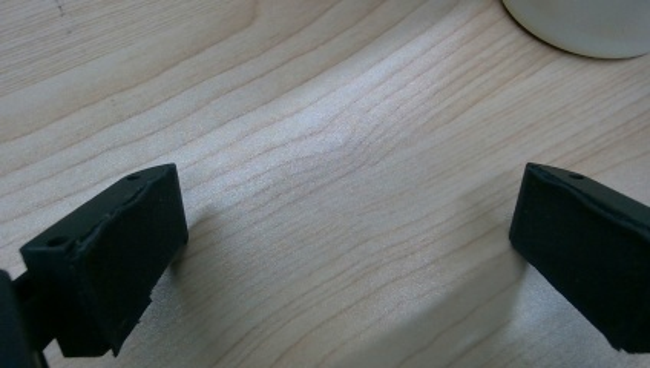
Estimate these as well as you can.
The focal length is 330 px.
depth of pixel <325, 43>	4.7 inches
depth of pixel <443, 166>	4.0 inches
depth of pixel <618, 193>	2.6 inches
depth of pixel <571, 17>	4.3 inches
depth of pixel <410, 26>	4.8 inches
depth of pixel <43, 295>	2.1 inches
